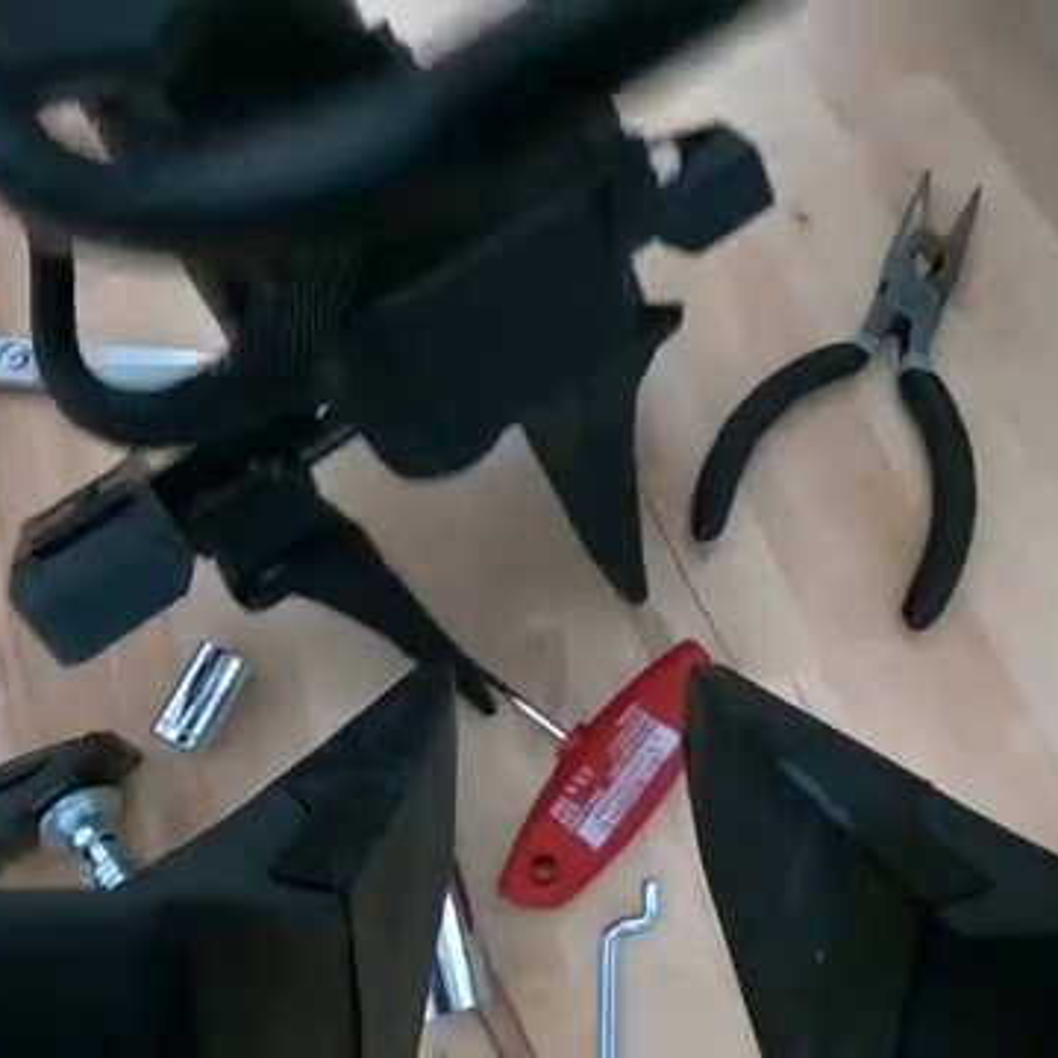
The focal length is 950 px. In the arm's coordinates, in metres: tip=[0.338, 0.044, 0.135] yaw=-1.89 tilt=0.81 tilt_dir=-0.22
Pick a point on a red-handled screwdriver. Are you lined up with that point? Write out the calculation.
Red-handled screwdriver: at (618, 750)
Where the gripper would land if lowered vertically: (586, 839)
Error right in the picture ≈ 0.009 m
Error up in the picture ≈ 0.021 m
Picture right, in the arm's axes = (cos(yaw), sin(yaw)) = (cos(-1.89), sin(-1.89)) = (-0.314, -0.949)
Picture up, in the arm's axes = (-sin(yaw), cos(yaw)) = (0.949, -0.314)
Move = error right × picture right + error up × picture up = 0.009 × (-0.314, -0.949) + 0.021 × (0.949, -0.314) = (0.017, -0.015) m
Target = tip + move = (0.338, 0.044) + (0.017, -0.015) = (0.355, 0.029) m
Length of the move = √(0.017² + (-0.015)²) = 0.023 m
Lined up (within 0.02 m)? 0.023 ≥ 0.02, so no
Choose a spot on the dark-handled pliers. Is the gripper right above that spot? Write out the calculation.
Dark-handled pliers: at (927, 254)
Where the gripper would land if lowered vertically: (586, 839)
Error right in the picture ≈ 0.116 m
Error up in the picture ≈ 0.177 m
Picture right, in the arm's axes = (cos(yaw), sin(yaw)) = (cos(-1.89), sin(-1.89)) = (-0.314, -0.949)
Picture up, in the arm's axes = (-sin(yaw), cos(yaw)) = (0.949, -0.314)
Move = error right × picture right + error up × picture up = 0.116 × (-0.314, -0.949) + 0.177 × (0.949, -0.314) = (0.132, -0.166) m
Target = tip + move = (0.338, 0.044) + (0.132, -0.166) = (0.470, -0.122) m
Length of the move = √(0.132² + (-0.166)²) = 0.212 m
Lined up (within 0.02 m)? 0.212 ≥ 0.02, so no
